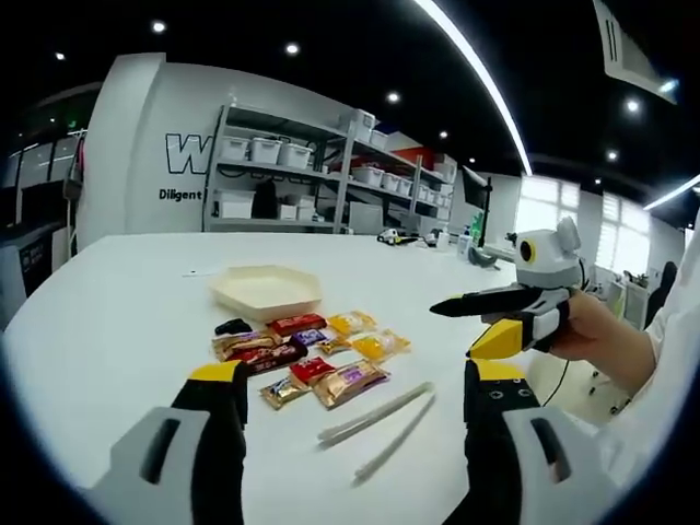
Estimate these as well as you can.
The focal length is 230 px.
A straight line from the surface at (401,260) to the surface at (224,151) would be 6.3ft long.
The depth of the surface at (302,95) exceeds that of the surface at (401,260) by 5.3ft.
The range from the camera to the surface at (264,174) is 8.1ft.
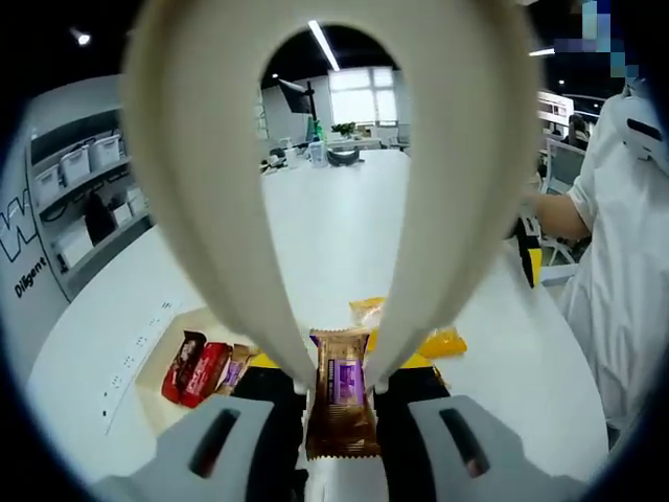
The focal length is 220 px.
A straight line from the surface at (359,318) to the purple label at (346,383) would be 0.4ft long.
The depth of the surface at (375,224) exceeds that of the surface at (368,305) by 0.7ft.
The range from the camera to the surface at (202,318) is 0.7ft.
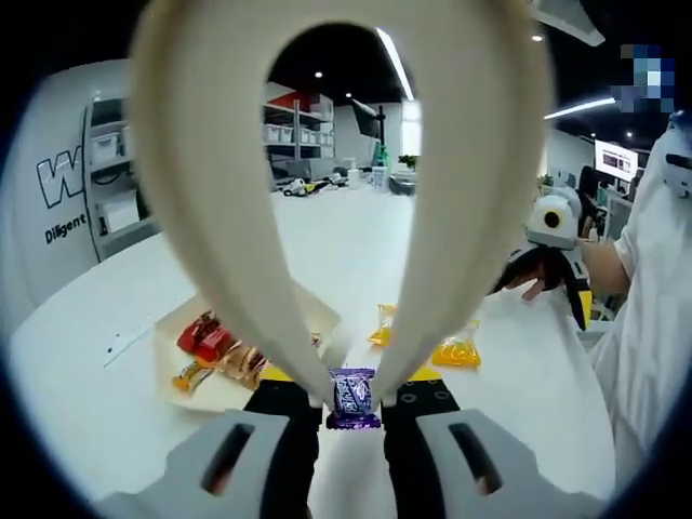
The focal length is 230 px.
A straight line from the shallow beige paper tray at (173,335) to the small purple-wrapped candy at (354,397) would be 0.8ft long.
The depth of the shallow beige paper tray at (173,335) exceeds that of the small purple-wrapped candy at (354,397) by 0.3ft.
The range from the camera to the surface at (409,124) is 13.3ft.
